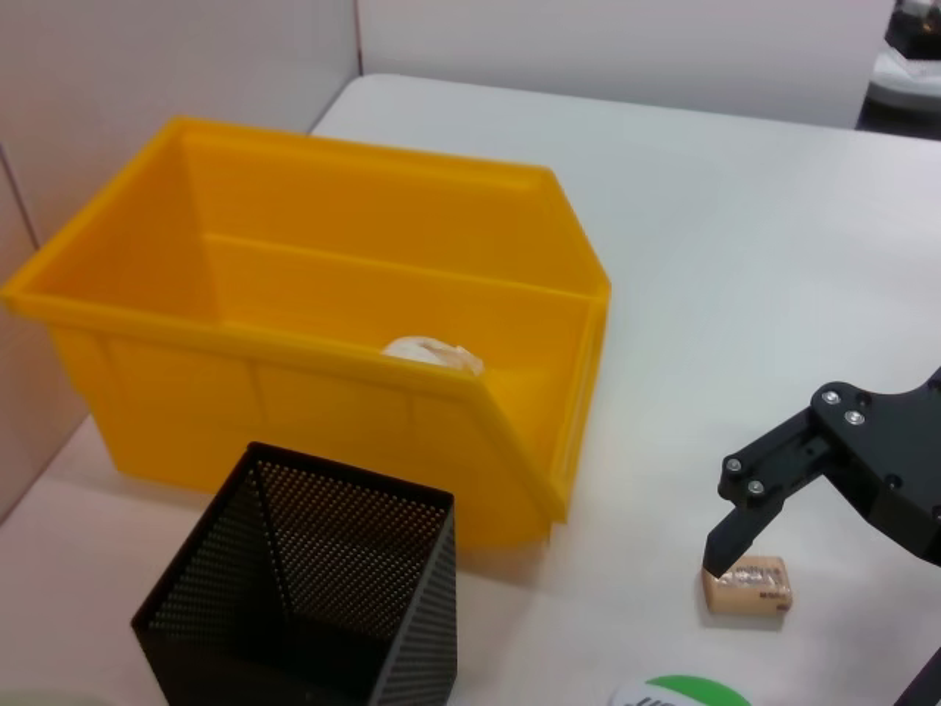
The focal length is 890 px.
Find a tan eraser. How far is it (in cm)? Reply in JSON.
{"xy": [752, 586], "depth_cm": 37.0}
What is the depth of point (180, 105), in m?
0.488
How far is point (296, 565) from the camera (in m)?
0.333
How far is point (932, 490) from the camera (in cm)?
25.1
